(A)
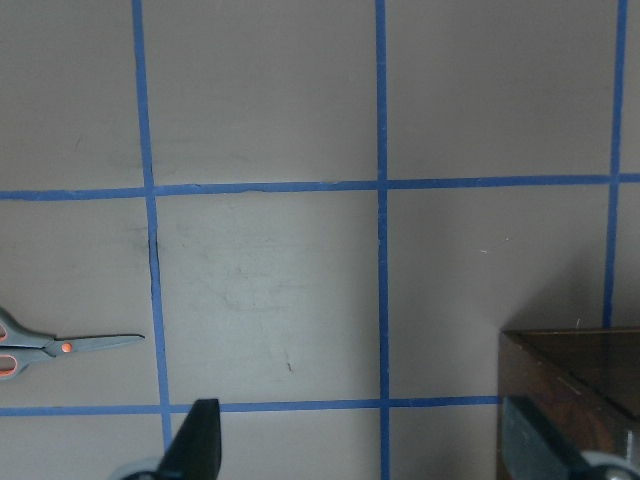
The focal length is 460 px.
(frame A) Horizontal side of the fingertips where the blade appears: left
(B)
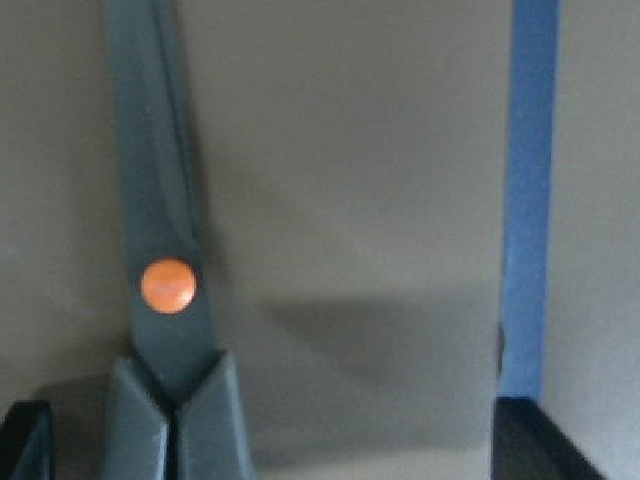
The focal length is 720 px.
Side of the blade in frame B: left.
